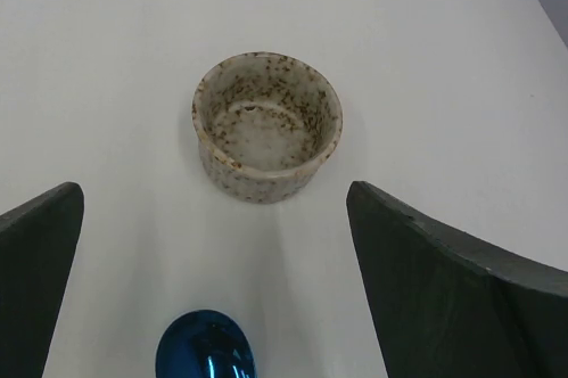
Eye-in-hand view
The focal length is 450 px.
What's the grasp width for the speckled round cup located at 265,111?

69 mm

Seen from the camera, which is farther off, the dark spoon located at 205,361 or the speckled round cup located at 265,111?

the speckled round cup

